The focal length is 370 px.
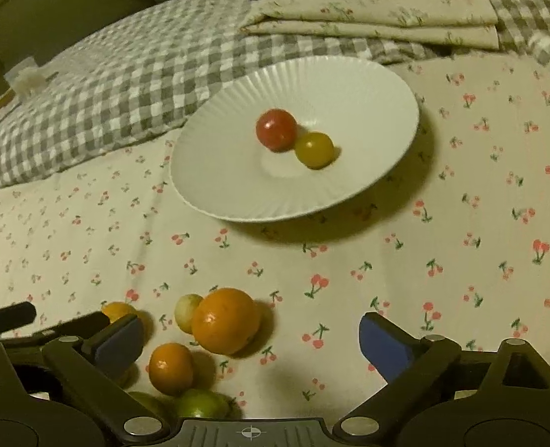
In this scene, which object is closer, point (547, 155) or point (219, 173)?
point (547, 155)

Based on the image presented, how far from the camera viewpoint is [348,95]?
0.320m

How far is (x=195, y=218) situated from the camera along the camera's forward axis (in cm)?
31.3

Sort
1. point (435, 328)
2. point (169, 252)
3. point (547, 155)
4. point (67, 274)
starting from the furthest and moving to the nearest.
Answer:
point (67, 274)
point (169, 252)
point (547, 155)
point (435, 328)

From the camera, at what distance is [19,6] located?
751 millimetres

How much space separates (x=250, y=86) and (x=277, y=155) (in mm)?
90

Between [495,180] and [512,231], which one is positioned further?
[495,180]

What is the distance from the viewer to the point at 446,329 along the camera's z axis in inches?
7.50

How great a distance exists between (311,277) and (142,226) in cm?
16.9

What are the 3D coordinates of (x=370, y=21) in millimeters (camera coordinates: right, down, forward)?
(105, -217, 347)

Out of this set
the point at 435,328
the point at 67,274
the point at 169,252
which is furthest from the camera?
the point at 67,274

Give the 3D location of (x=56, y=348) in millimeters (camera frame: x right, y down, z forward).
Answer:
(-55, 31, 78)

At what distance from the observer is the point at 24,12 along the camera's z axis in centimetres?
75.9

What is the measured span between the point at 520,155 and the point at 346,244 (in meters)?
0.153

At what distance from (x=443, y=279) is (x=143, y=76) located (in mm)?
402

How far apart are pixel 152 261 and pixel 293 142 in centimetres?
16.1

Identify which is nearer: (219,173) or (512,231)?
(512,231)

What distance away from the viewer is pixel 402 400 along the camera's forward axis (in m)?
0.064

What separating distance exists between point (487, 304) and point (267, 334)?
0.450 feet

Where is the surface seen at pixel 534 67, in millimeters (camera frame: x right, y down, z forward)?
(246, -146, 261)

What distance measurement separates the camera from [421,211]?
246 millimetres

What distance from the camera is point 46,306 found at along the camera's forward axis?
306mm

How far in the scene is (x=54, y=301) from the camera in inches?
12.08
